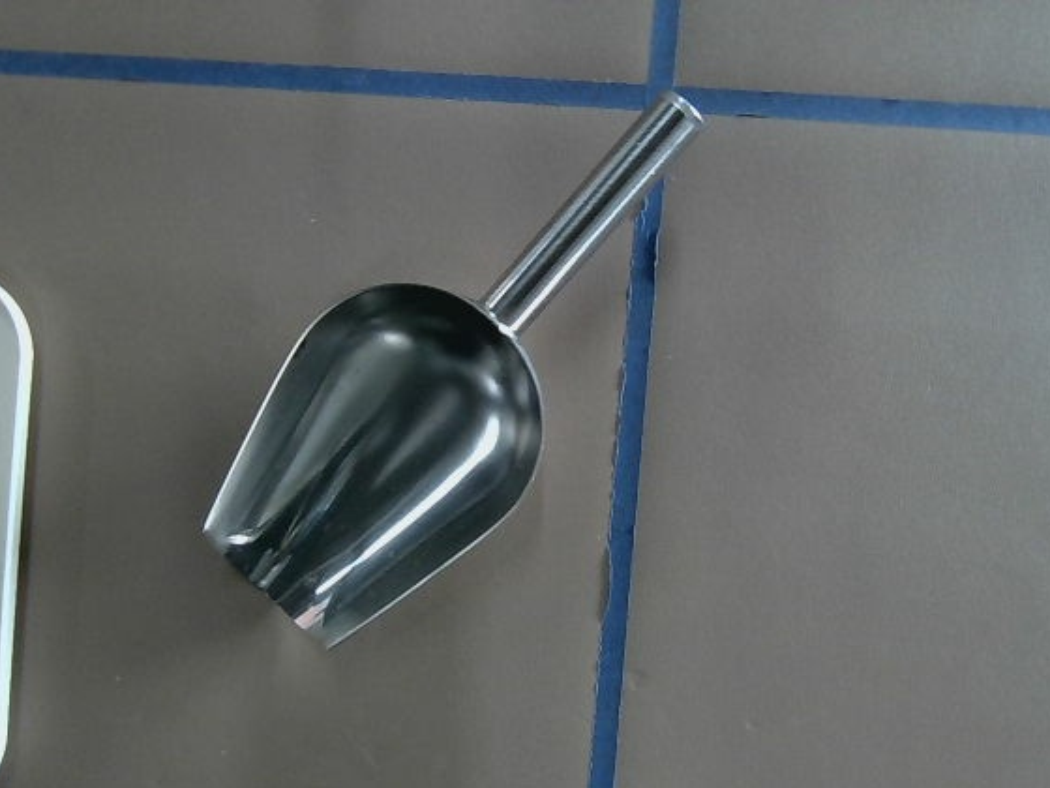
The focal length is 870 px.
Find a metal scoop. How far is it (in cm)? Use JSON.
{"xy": [394, 441], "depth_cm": 32.9}
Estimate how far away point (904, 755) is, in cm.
35.5
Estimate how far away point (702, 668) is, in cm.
35.7
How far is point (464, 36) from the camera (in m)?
0.354
